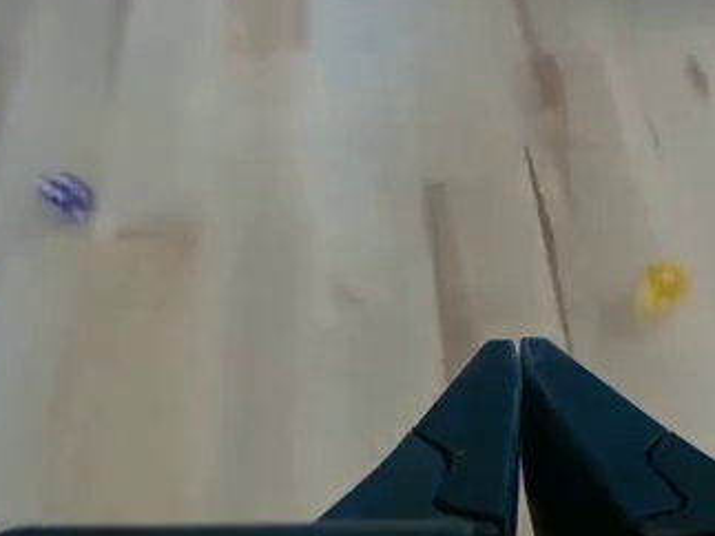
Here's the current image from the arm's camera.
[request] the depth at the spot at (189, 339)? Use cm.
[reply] The spot at (189, 339) sits about 26.9 cm away.
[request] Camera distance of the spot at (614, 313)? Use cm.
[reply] It's roughly 25.2 cm from the lens.
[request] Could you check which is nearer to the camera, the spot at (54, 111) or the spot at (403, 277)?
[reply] The spot at (403, 277).
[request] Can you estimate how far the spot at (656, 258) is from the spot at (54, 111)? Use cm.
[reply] The distance is about 26.1 cm.
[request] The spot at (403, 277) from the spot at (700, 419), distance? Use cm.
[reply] Looks like 11.6 cm.
